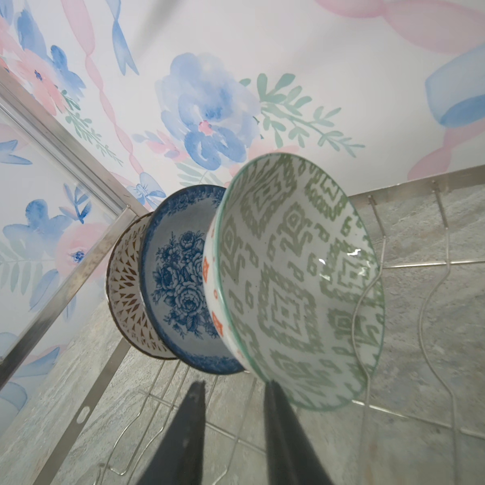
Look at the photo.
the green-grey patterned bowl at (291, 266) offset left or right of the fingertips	right 3.3cm
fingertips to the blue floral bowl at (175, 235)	left 4.7cm, up 0.4cm and forward 11.7cm
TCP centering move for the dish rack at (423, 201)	right 16.7cm and up 0.9cm
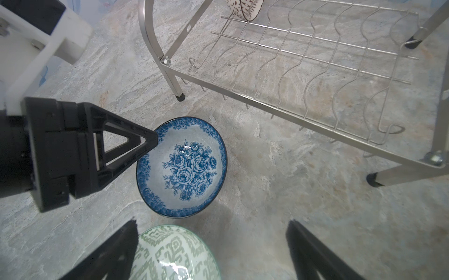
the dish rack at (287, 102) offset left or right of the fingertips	right 11.8cm
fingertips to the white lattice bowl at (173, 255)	left 4.4cm, down 8.9cm and forward 3.6cm
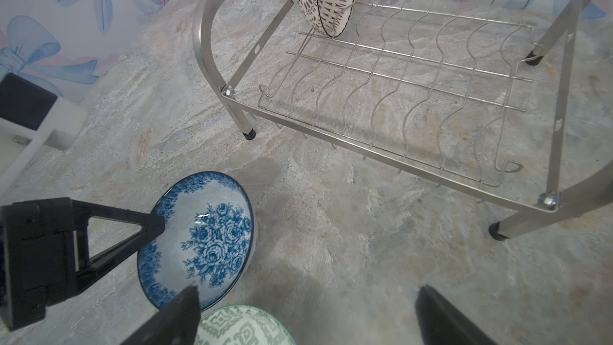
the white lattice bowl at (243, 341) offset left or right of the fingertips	left 6.6cm
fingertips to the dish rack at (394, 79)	right 11.6cm, up 5.0cm and forward 28.2cm
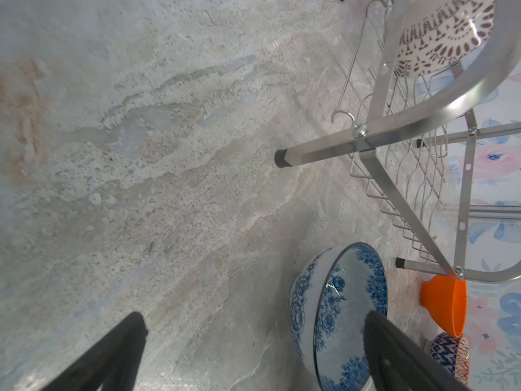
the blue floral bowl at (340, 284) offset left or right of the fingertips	right 8.7cm
